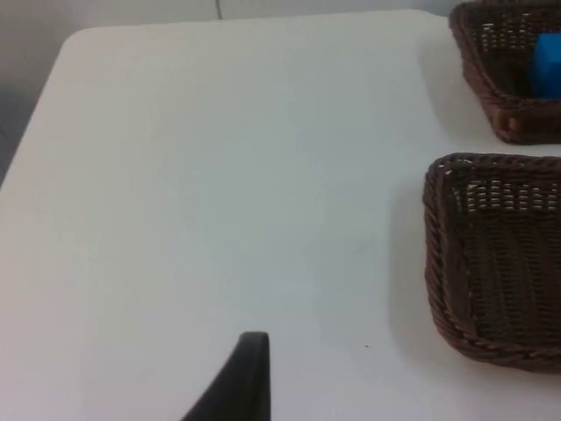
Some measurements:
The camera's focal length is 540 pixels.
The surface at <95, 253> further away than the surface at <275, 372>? Yes
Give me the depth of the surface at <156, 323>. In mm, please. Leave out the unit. 450
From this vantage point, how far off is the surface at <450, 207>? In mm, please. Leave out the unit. 460
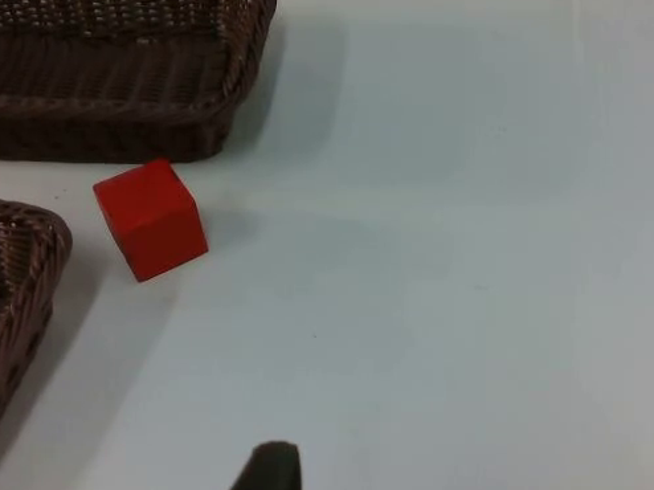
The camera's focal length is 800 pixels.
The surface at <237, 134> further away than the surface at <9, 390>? Yes
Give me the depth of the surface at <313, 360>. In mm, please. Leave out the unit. 463
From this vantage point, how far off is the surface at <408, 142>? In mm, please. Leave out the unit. 585
